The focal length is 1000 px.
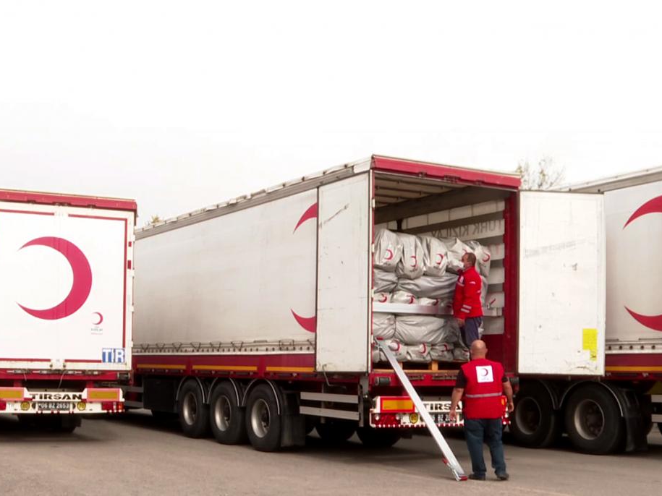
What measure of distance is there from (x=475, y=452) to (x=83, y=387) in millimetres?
6522

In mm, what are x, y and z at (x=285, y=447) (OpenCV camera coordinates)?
(-644, 2826, 14171)

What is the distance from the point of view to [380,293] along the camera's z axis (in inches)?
500

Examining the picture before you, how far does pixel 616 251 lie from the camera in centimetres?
1427

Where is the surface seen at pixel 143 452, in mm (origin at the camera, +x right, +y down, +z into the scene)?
(-2510, 2747, 13435)

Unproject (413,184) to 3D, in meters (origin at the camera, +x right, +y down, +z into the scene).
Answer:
(1.10, -0.86, 13.42)

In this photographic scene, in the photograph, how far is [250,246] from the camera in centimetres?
1464

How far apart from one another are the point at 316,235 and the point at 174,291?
16.8 feet

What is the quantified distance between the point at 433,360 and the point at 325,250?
2.05 m

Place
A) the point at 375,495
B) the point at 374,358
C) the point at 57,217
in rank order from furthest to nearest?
the point at 57,217 → the point at 374,358 → the point at 375,495

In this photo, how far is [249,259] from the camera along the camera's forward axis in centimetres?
1462

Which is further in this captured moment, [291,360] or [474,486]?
[291,360]

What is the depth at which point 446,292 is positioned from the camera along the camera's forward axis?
13.2 meters

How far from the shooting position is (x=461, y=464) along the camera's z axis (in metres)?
12.7

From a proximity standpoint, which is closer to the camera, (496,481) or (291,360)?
(496,481)

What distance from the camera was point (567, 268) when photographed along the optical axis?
13066 mm

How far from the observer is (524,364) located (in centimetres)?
1288

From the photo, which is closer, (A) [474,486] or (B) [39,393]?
(A) [474,486]

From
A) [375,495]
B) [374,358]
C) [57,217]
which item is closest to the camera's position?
[375,495]

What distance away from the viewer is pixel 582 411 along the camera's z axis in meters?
14.3

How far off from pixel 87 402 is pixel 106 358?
678 mm

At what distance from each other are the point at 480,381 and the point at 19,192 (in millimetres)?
7343

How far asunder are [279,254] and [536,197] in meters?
3.52
